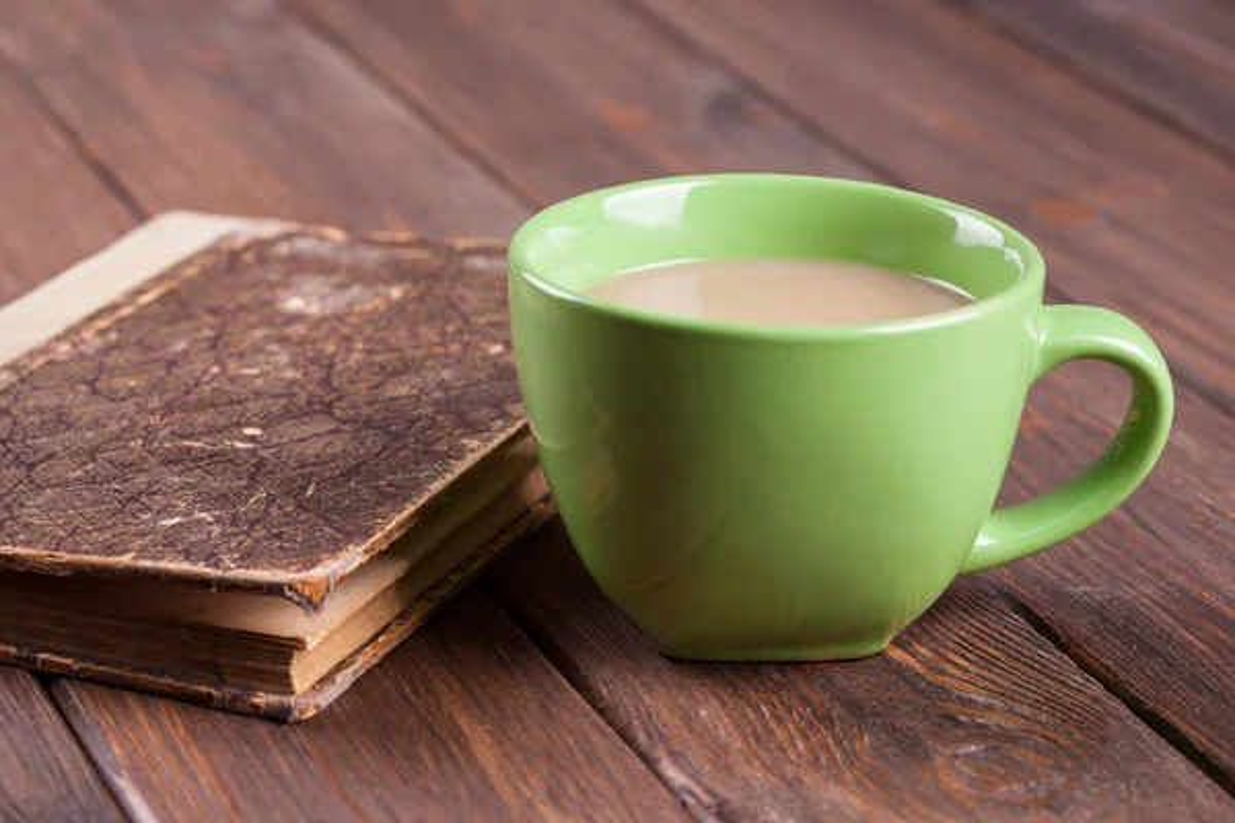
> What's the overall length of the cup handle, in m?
0.048 m
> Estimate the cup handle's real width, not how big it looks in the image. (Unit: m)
0.028 m
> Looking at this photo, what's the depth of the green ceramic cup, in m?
0.481 m
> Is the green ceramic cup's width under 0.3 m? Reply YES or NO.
YES
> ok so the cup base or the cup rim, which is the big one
The cup rim
